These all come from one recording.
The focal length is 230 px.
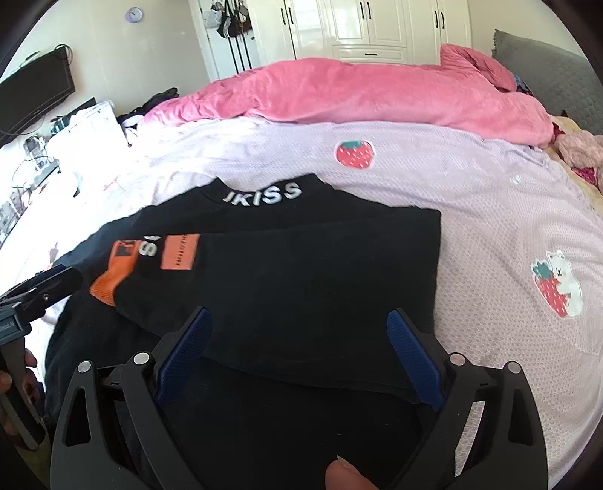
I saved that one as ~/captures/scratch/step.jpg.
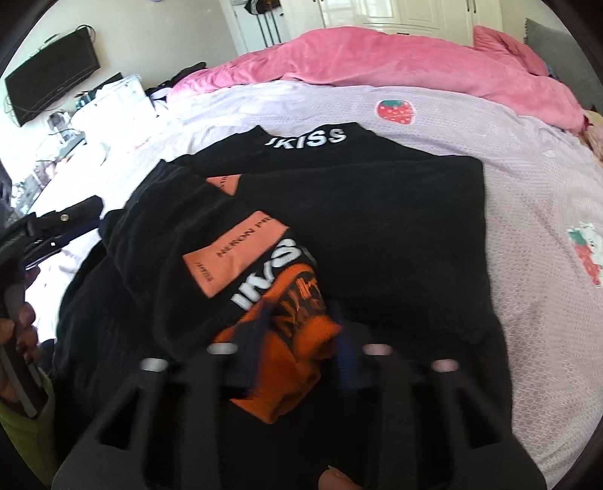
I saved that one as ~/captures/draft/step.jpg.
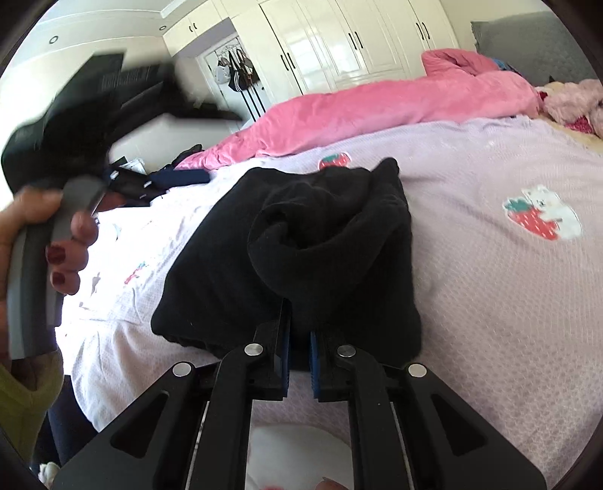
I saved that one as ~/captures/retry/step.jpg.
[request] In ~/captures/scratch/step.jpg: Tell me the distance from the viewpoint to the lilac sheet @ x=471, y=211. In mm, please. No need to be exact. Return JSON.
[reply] {"estimate_mm": 207}
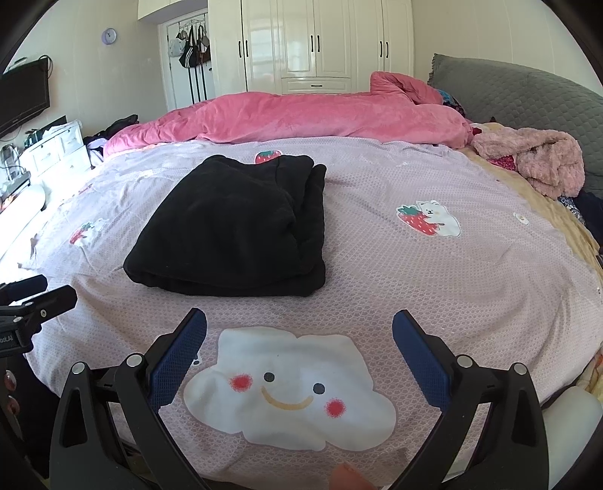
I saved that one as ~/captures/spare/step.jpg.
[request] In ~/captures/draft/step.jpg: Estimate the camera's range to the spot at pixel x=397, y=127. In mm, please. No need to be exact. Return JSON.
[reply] {"estimate_mm": 247}
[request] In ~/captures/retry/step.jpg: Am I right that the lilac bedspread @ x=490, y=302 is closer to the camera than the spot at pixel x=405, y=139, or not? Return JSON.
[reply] {"estimate": true}
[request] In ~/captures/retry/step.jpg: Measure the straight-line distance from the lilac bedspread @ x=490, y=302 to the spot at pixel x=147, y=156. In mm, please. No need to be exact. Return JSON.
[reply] {"estimate_mm": 2621}
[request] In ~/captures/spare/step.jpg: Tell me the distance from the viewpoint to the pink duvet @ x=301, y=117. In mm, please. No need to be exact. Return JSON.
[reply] {"estimate_mm": 505}
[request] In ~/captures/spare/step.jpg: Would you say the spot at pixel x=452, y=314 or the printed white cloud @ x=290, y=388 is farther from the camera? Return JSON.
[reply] {"estimate": "spot at pixel x=452, y=314"}
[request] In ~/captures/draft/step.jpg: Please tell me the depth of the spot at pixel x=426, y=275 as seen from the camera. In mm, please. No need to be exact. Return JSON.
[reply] {"estimate_mm": 121}
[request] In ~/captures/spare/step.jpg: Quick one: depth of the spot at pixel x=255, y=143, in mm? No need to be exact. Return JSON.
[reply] {"estimate_mm": 527}
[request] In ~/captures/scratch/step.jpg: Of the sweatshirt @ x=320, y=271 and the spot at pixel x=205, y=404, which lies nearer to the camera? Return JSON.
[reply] {"estimate": "spot at pixel x=205, y=404"}
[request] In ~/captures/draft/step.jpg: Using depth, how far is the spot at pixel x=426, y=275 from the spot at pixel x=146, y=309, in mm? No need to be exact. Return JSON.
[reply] {"estimate_mm": 202}
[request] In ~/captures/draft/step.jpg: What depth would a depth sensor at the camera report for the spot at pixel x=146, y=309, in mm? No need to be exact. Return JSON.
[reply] {"estimate_mm": 150}
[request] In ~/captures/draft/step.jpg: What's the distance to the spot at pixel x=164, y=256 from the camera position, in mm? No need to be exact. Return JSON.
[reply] {"estimate_mm": 167}
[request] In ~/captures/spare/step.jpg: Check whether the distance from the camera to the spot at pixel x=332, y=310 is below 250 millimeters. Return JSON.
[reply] {"estimate": true}
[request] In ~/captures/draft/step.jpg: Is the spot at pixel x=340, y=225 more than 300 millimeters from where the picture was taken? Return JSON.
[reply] {"estimate": false}
